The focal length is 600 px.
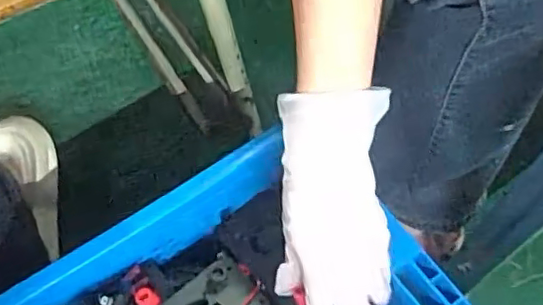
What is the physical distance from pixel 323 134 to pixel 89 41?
0.664m

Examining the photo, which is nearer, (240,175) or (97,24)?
(240,175)

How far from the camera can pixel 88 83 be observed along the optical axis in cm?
90.5

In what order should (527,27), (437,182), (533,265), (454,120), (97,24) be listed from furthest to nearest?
1. (97,24)
2. (533,265)
3. (437,182)
4. (454,120)
5. (527,27)

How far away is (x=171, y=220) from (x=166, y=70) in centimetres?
34.7

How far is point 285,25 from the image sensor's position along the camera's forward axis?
967 millimetres

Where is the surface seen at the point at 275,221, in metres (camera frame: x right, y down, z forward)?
(0.003, 0.058, 0.492)

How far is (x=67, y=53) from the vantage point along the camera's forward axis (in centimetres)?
92.3

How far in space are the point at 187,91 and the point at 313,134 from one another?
0.451 metres

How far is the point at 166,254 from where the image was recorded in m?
0.515

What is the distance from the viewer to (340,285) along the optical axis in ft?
1.321

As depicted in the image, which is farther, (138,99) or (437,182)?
(138,99)

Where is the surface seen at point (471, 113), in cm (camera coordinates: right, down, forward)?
(16.9, -3.2, 50.6)

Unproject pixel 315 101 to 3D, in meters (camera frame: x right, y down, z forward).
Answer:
(0.025, -0.029, 0.348)

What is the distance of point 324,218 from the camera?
38.6 cm

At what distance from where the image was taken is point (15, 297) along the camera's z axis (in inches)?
17.28

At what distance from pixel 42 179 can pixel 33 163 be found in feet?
0.074

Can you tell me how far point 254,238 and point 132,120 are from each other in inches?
16.92

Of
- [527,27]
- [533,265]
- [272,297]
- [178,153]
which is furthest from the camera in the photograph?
[178,153]

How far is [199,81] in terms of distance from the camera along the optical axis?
0.776 m

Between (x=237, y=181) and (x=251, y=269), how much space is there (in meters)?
0.077

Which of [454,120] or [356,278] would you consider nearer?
[356,278]

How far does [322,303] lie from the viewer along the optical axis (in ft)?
1.332
